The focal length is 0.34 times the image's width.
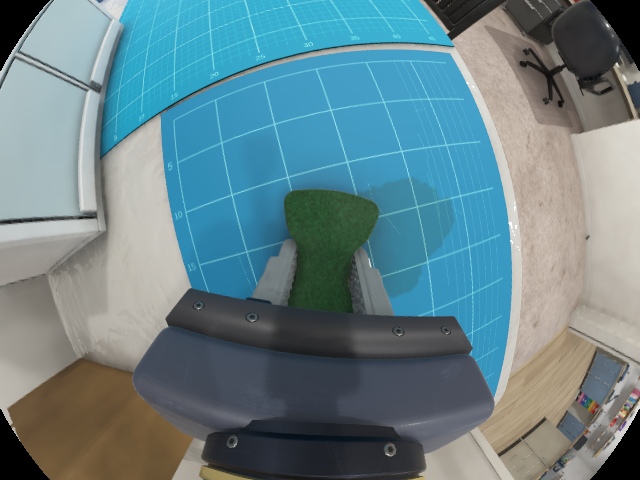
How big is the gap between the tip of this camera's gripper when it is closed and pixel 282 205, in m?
0.052

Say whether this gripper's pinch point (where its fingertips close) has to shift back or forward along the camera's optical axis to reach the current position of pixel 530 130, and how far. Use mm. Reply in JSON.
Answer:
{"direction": "forward", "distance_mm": 696}

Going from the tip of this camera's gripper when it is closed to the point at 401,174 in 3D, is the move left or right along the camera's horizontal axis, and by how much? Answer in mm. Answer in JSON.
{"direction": "right", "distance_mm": 66}

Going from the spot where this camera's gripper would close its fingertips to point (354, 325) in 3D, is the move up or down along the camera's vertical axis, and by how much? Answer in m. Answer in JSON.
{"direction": "down", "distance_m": 0.018}

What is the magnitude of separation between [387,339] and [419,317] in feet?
0.065

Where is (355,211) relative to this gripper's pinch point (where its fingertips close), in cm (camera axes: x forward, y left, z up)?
(-2.2, -2.0, 3.0)

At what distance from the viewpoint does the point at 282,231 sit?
17.5cm

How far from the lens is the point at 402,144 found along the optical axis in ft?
0.551

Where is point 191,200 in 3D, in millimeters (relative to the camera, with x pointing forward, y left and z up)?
(171, 116, 36)

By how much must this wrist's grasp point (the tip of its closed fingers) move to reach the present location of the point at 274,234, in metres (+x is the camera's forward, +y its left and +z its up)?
(0.011, 0.040, 0.016)

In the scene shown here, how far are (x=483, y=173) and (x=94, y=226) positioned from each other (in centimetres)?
42.6

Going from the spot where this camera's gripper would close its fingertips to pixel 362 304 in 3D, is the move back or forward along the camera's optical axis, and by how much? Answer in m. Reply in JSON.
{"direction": "back", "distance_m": 0.059}

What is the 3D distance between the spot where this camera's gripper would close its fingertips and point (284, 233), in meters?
0.038

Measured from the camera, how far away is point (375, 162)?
0.170 m

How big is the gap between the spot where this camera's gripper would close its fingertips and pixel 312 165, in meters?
0.072

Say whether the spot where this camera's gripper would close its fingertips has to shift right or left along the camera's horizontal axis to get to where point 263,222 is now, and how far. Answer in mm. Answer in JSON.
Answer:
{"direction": "left", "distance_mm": 49}

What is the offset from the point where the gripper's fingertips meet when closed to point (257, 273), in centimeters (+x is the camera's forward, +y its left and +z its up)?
(1.4, 5.6, -1.7)

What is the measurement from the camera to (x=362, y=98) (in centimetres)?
16.4

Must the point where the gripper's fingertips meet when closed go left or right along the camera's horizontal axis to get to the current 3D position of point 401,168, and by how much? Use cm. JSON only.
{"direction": "right", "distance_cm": 6.6}

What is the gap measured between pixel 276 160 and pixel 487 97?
1494mm
